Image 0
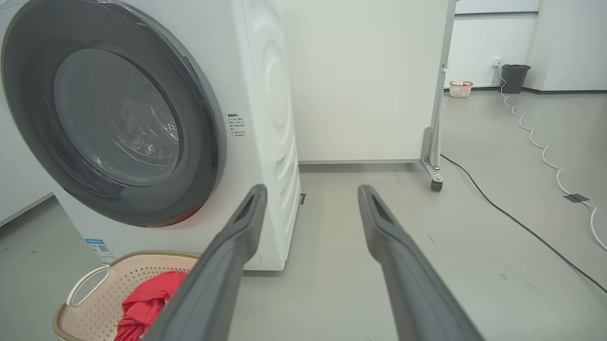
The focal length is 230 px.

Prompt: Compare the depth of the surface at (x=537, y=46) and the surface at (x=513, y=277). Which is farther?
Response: The surface at (x=537, y=46).

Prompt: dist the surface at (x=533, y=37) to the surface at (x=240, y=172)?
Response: They're about 147.5 inches apart.

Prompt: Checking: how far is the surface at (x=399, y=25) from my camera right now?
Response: I'd estimate 34.2 inches.

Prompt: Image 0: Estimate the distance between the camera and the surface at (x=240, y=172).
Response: The surface at (x=240, y=172) sits about 19.6 inches away.

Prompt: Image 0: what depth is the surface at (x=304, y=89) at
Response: About 40.0 inches.

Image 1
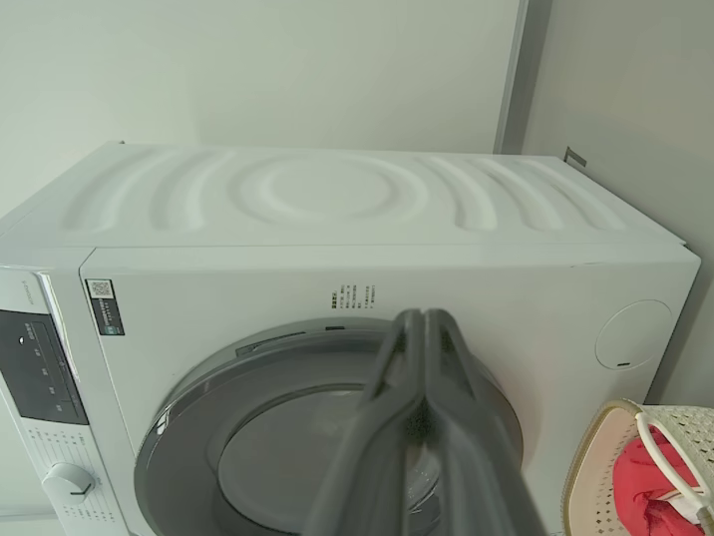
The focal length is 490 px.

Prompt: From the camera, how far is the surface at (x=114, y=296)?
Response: 15.4 inches from the camera.

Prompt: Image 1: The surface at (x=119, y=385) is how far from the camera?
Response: It's 16.9 inches away.

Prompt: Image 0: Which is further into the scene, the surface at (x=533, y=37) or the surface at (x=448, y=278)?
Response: It would be the surface at (x=533, y=37).

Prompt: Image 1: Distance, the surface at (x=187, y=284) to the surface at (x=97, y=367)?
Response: Around 4.4 inches, point to point.

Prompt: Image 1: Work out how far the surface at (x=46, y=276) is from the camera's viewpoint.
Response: Close to 15.1 inches.

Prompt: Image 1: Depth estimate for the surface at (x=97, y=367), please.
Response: The depth is 16.5 inches.

